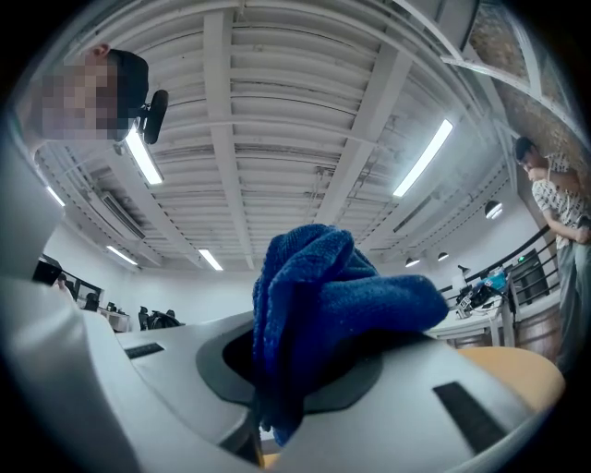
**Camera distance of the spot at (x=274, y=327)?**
6 cm

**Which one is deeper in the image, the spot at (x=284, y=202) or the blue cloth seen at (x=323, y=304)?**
The spot at (x=284, y=202)

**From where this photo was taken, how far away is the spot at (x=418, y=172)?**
128 cm

